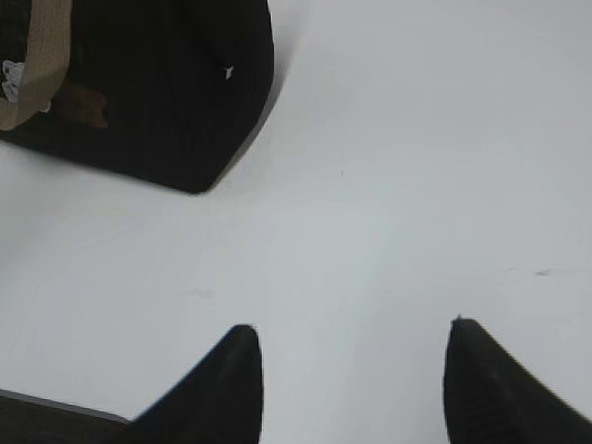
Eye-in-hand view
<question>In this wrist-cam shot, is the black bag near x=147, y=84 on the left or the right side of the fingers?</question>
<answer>left</answer>
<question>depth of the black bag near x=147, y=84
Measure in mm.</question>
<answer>377</answer>
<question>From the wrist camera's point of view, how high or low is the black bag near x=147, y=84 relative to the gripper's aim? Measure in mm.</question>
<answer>up 19</answer>
